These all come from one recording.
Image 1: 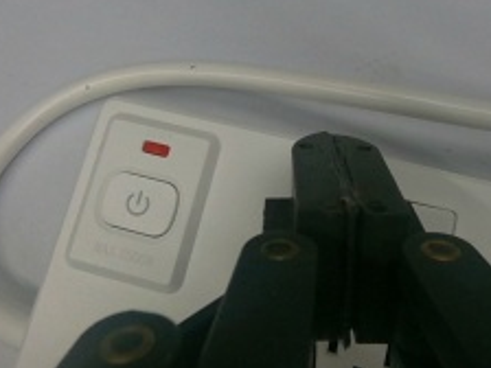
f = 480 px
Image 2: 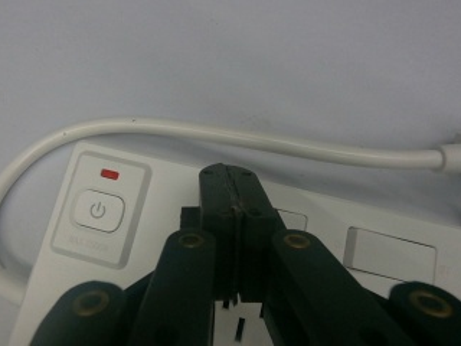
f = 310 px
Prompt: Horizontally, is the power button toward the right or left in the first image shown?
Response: left

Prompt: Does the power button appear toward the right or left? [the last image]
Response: left

